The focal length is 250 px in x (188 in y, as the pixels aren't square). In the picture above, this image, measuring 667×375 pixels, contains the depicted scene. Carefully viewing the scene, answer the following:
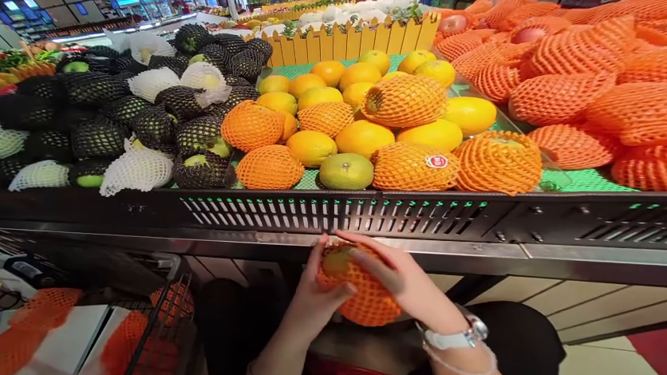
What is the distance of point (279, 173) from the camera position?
331 mm

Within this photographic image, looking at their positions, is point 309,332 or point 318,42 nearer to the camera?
point 309,332

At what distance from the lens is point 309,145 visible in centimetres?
37.4

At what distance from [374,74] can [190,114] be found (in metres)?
0.393

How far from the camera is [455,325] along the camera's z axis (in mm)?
284

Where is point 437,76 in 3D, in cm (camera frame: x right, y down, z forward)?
(18.9, -27.6, 50.3)

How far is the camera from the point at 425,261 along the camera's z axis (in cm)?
49.3

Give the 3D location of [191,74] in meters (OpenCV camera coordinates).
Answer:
(-0.268, -0.289, 0.412)

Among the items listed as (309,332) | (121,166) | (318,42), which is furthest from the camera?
(318,42)

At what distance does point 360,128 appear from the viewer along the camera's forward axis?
1.261 feet

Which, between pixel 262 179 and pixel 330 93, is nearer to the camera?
pixel 262 179

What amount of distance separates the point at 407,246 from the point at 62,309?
2.475ft

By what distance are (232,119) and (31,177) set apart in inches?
14.99

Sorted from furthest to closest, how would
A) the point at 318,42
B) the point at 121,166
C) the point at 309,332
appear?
the point at 318,42
the point at 121,166
the point at 309,332

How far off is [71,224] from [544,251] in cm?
100.1

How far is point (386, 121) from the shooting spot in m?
0.367

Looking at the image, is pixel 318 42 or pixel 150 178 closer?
pixel 150 178

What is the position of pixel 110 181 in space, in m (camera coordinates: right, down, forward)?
(-0.327, -0.008, 0.310)

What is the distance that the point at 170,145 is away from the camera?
0.384m

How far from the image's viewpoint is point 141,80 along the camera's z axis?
398 mm

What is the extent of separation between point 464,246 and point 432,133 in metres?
0.243

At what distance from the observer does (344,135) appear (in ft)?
1.281

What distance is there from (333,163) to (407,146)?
3.74 inches
